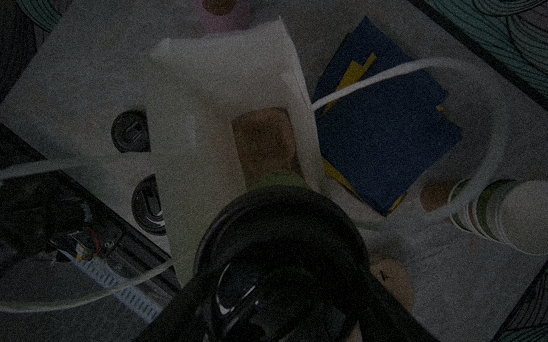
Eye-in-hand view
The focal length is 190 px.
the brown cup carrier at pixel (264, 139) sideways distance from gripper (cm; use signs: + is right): -3
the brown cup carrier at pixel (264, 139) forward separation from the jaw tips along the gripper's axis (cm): 30
